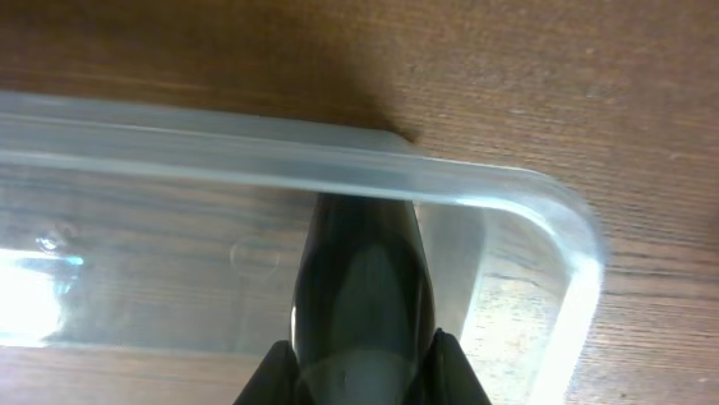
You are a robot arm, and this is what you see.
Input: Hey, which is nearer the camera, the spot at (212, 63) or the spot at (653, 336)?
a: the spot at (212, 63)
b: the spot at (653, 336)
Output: a
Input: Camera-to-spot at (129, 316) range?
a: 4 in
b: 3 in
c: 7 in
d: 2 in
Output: c
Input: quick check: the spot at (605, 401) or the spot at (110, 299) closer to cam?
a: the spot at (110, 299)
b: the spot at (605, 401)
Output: a
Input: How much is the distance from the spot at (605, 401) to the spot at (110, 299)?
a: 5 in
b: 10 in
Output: b
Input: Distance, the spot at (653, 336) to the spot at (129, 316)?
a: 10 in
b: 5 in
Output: a
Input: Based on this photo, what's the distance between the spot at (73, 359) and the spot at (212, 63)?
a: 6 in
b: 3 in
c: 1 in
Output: a
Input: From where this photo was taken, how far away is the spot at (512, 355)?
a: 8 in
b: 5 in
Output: a
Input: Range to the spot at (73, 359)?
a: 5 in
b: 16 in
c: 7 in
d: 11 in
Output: c
